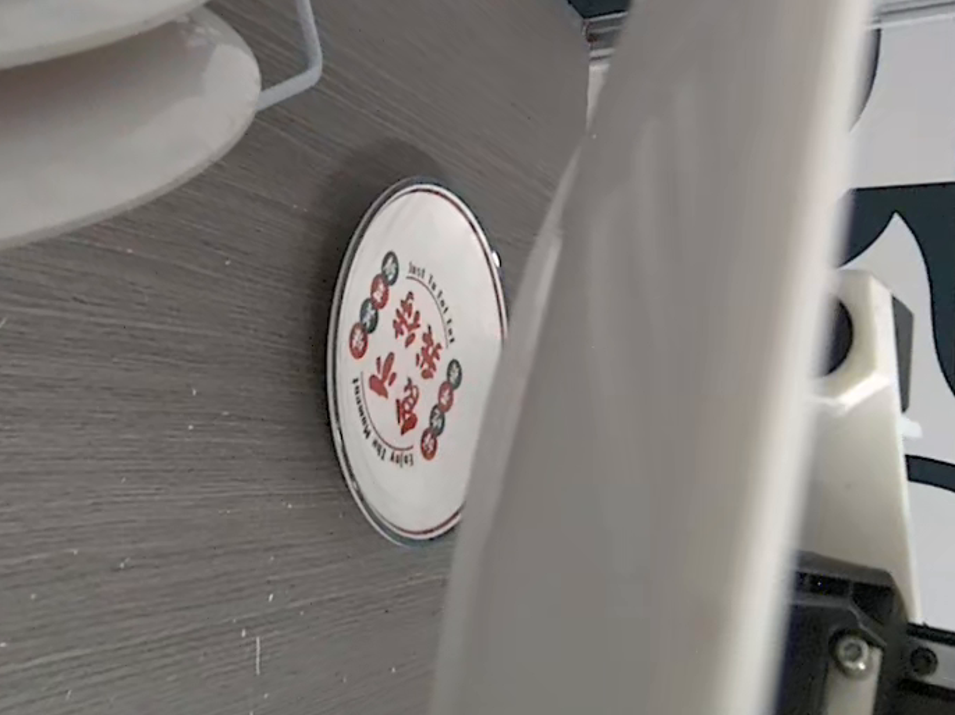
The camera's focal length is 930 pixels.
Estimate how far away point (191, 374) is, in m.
0.41
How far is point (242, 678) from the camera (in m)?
0.44
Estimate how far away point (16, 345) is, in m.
0.33
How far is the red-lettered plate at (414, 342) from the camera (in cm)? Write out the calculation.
Physical size ≈ 19.2 cm
Opposite edges: (371, 521), (449, 191)
Apparent size = sqrt((449 - 371)^2 + (521 - 191)^2) = 339 px
Distance = focal length * physical size / apparent size = 930 * 19.2 / 339 = 52.7 cm
